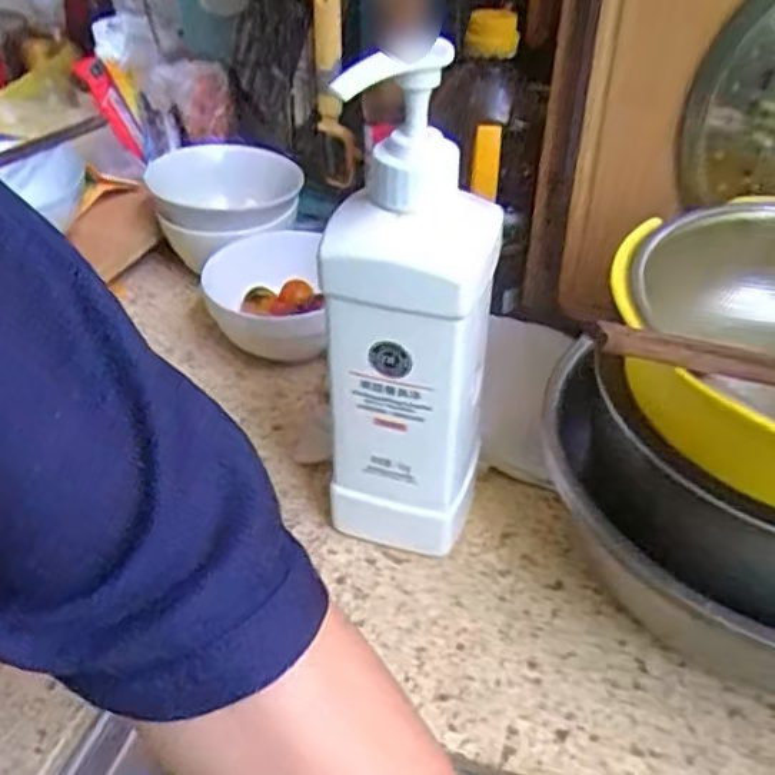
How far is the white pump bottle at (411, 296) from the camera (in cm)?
43.4
